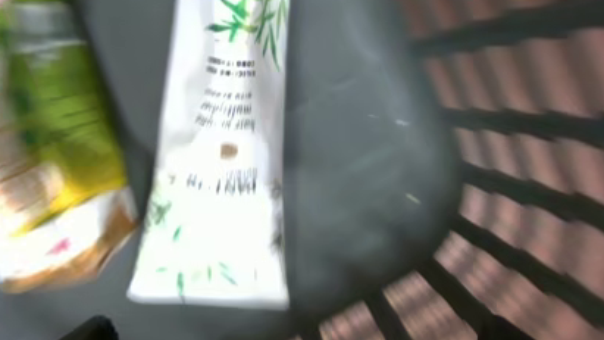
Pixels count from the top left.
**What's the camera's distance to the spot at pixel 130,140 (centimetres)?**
22.8 cm, roughly.

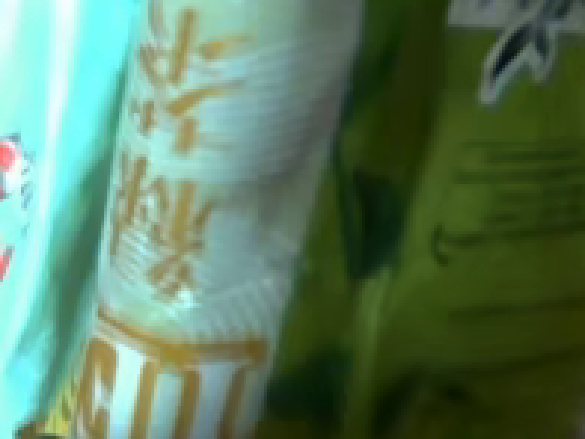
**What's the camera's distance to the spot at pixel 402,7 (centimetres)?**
6.7 cm, roughly.

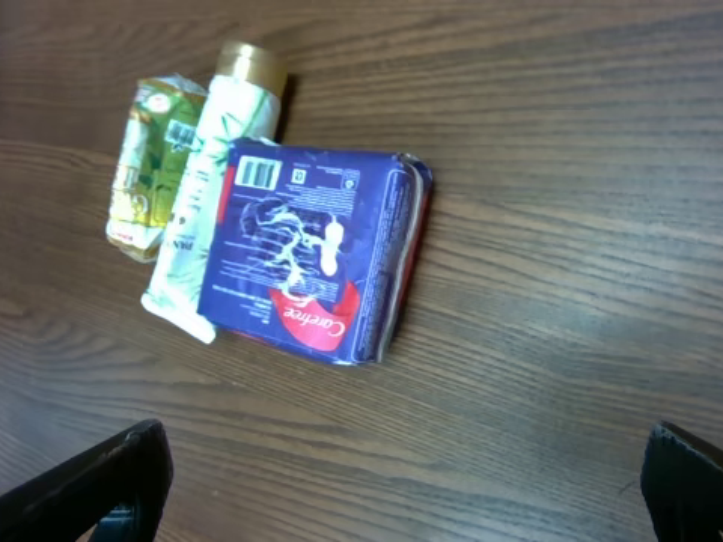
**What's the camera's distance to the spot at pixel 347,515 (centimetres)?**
32.3 cm, roughly.

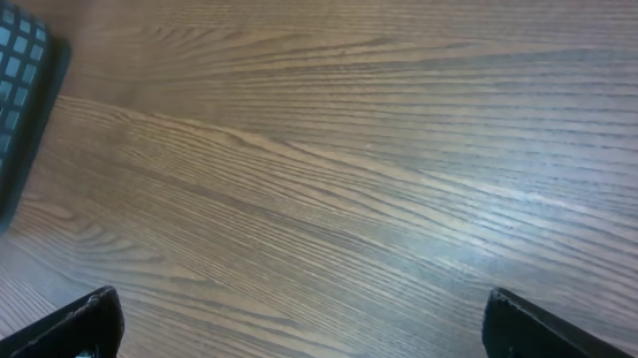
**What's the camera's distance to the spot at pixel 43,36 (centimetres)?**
53.5 cm, roughly.

